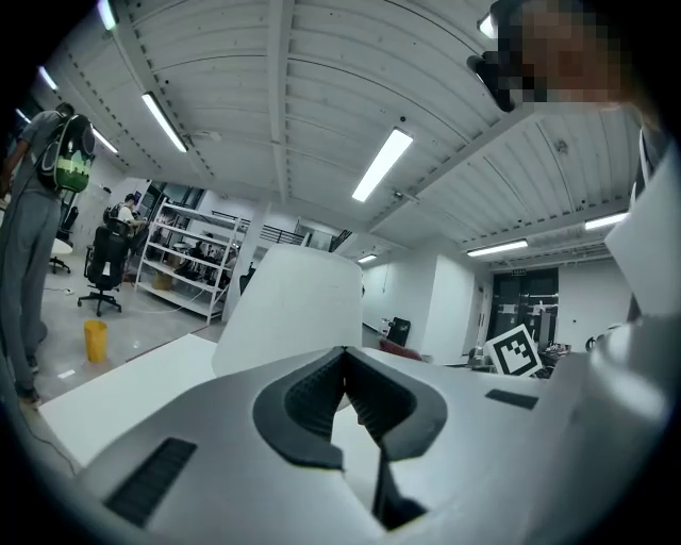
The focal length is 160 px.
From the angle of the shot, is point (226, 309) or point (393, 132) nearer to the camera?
point (393, 132)

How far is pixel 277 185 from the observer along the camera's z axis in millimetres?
3004

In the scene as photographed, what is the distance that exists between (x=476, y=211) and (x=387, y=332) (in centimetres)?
311.6

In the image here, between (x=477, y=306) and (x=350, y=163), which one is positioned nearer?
(x=350, y=163)

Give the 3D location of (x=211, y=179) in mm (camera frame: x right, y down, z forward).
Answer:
(-3021, -2109, 2824)

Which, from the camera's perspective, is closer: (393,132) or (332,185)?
(393,132)

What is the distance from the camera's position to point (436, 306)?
2.88 m

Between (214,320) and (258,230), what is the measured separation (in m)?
1.98

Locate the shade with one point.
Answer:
(294,302)

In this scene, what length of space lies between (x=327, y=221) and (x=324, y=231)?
2.66 meters

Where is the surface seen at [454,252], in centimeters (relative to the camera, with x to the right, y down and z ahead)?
(256.2, -38.4, 316.1)

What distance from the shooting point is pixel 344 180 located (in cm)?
246.8

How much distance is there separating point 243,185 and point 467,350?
257.59 inches

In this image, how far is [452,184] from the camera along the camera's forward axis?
183.2 cm

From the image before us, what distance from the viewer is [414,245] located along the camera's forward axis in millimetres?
3803

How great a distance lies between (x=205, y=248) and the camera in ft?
11.86

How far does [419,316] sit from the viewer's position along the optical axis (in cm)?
300.3

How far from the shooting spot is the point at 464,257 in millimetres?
3228
